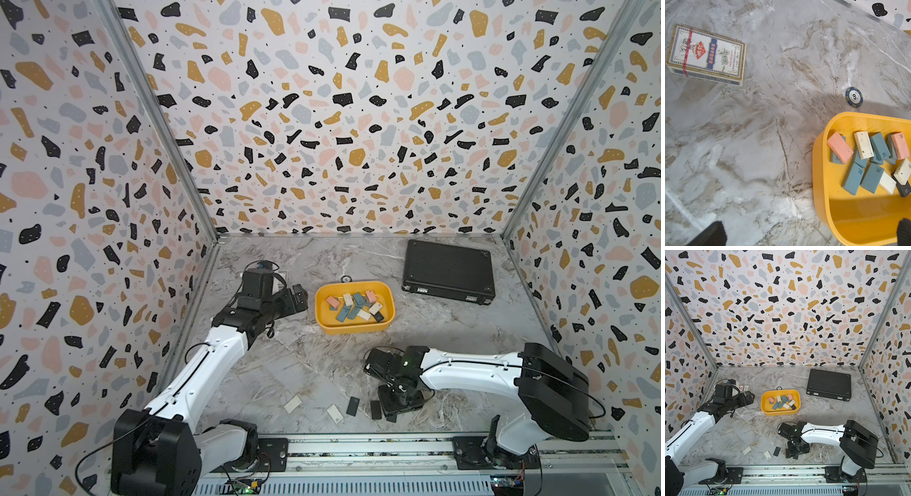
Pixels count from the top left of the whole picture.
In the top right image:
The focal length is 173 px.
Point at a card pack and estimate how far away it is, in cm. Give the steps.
Location: (706, 55)
Endpoints: (702, 78), (712, 34)
Apparent size = sqrt((712 - 702)**2 + (78 - 34)**2) = 45 px
Actual size ~ 6.0 cm
Distance = focal length * actual size / apparent size = 173 * 6.0 / 45 = 23.1 cm
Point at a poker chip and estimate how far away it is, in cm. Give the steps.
Location: (853, 96)
Endpoints: (848, 87), (859, 106)
Apparent size = sqrt((859 - 848)**2 + (106 - 87)**2) = 22 px
Actual size ~ 4.1 cm
Distance = focal length * actual size / apparent size = 173 * 4.1 / 22 = 32.2 cm
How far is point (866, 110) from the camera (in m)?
0.350
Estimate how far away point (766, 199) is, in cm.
23.8
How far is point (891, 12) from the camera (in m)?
0.460
